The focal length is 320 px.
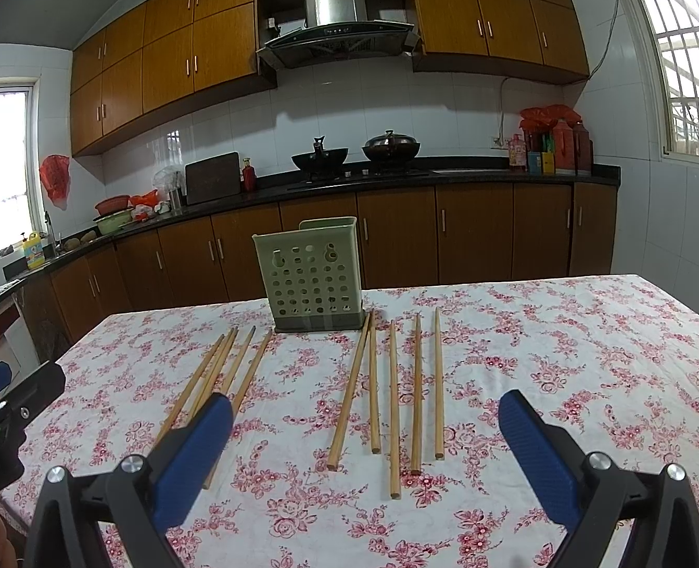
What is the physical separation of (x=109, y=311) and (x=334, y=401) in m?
1.87

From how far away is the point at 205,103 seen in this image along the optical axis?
5.689 feet

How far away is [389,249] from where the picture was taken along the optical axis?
1558mm

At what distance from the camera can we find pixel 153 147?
1936mm

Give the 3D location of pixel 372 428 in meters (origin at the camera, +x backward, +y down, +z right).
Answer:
(-0.256, 0.125, 0.019)

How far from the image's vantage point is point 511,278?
5.163 ft

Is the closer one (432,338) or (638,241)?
(432,338)

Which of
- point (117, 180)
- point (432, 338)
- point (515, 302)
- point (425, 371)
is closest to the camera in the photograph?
point (425, 371)

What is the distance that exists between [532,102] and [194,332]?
7.746 feet

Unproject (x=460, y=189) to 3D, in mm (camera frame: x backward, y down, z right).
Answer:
(-1432, -461, 529)

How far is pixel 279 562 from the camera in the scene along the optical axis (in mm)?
144

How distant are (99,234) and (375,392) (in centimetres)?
254.5

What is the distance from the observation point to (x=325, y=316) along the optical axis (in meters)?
0.43

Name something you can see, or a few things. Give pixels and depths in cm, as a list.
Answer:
- green perforated utensil holder (312, 279): 41.2 cm

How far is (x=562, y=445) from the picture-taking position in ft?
0.22

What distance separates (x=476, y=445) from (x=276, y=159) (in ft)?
6.75

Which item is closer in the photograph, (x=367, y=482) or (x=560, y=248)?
(x=367, y=482)

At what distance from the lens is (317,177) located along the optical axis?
5.522 ft
